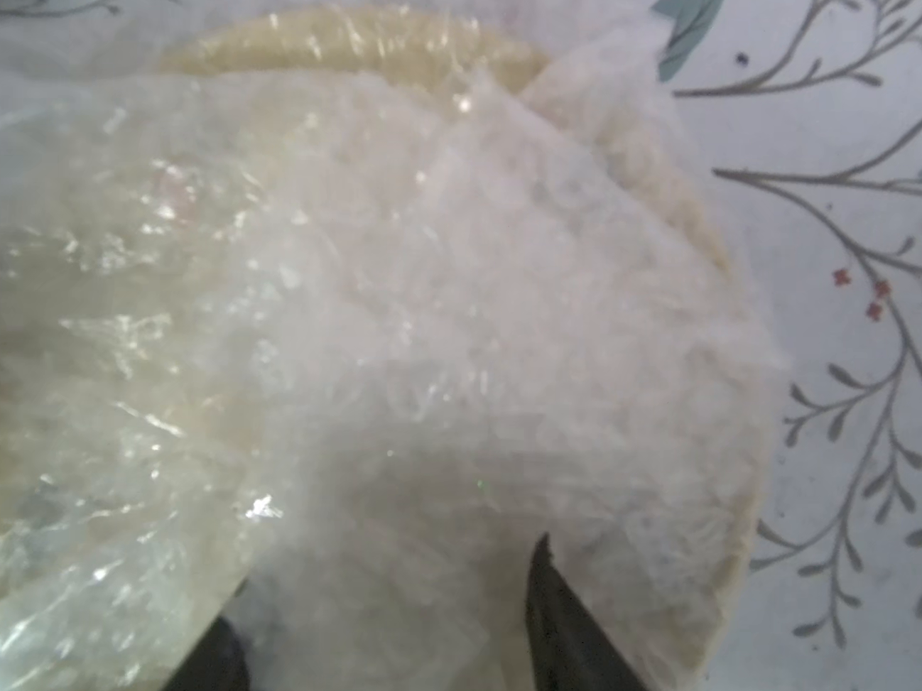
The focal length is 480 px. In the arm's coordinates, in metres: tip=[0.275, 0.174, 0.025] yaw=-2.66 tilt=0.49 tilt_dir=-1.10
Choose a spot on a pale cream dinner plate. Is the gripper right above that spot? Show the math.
Pale cream dinner plate: pixel (319, 38)
Where the gripper would land: (406, 561)
Error right in the picture ≈ -0.018 m
Error up in the picture ≈ 0.103 m
Picture right, in the arm's axes = (cos(yaw), sin(yaw)) = (cos(-2.66), sin(-2.66)) = (-0.886, -0.463)
Picture up, in the arm's axes = (-sin(yaw), cos(yaw)) = (0.463, -0.886)
Move = error right · picture right + error up · picture up = -0.018 · (-0.886, -0.463) + 0.103 · (0.463, -0.886) = (0.064, -0.083) m
New position = tip + move = (0.275, 0.174) + (0.064, -0.083) = (0.339, 0.091) m
Length of the move = √(0.064² + (-0.083)²) = 0.105 m
Lined up (within 0.02 m)? 0.105 ≥ 0.02, so no
